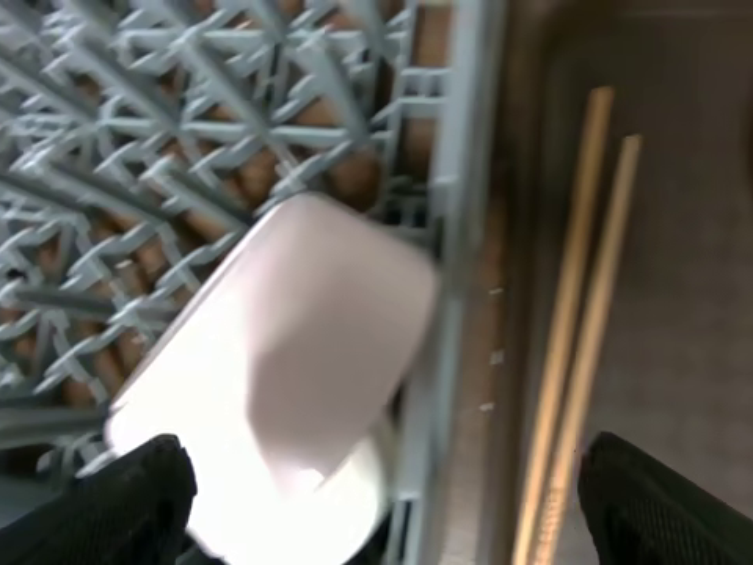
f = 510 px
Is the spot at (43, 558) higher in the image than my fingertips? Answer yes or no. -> No.
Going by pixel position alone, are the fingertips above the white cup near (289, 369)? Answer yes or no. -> No.
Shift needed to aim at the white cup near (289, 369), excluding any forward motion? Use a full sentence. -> The in-plane displacement between the gripper axis and the white cup near (289, 369) amounts to 2.0 cm to the left and 0.1 cm up.
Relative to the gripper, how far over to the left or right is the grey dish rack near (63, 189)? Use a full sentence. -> The left/right gap between the gripper fingers and the grey dish rack near (63, 189) measures 17.7 cm to the left.
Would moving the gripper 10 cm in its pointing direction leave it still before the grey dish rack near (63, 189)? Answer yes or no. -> yes
